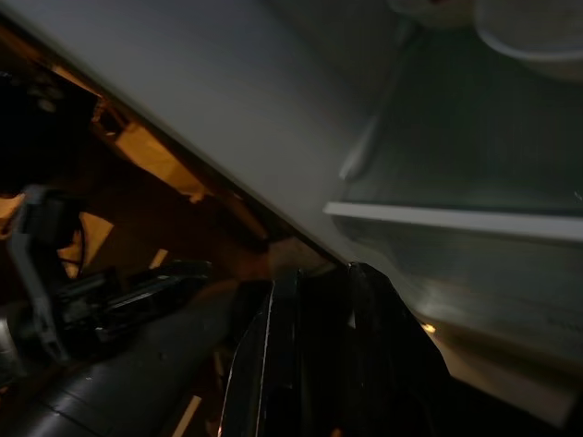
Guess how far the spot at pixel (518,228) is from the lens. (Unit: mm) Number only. 190
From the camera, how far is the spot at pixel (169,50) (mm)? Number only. 255
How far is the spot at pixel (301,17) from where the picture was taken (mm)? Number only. 312
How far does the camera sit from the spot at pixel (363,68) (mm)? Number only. 354
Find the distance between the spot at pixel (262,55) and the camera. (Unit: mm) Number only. 295
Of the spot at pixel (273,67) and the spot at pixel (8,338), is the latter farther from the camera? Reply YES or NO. NO
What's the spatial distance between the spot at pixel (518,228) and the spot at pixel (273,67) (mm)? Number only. 215
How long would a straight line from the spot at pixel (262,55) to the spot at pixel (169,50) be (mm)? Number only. 75
